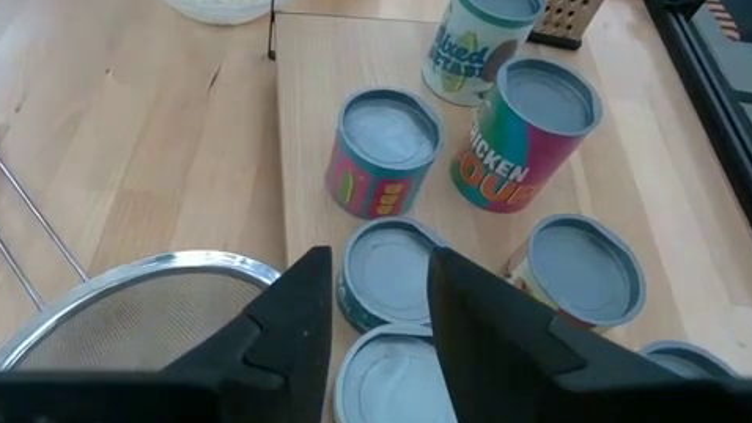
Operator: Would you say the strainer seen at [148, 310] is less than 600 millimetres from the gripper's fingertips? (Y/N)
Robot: Y
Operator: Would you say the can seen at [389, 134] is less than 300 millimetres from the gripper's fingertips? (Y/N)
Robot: Y
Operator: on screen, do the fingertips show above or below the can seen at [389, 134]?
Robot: below
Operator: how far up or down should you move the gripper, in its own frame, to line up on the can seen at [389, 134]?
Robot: down 20 millimetres
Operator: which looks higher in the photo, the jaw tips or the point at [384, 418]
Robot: the jaw tips
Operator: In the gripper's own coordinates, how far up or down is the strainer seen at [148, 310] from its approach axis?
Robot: down 114 millimetres
